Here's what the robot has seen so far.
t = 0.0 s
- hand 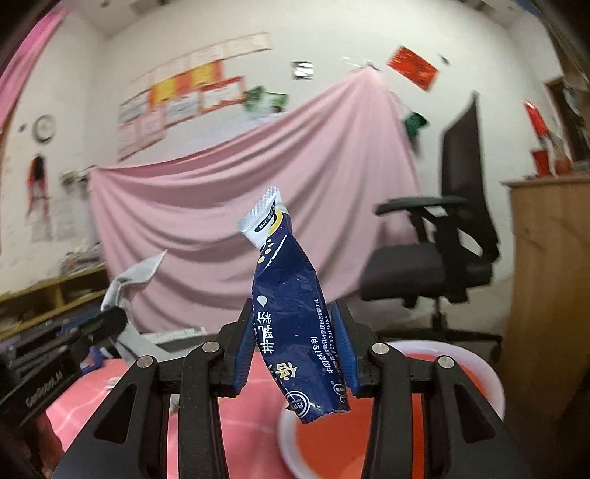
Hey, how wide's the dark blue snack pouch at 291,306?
3.5 cm.
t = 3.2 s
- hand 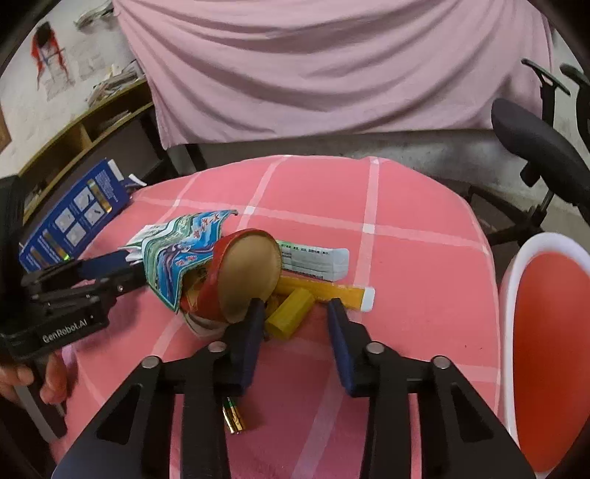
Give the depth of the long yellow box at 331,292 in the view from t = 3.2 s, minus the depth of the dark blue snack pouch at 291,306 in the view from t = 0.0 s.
2.1 cm.
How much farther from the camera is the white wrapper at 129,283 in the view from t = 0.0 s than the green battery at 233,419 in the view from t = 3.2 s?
5.6 cm.
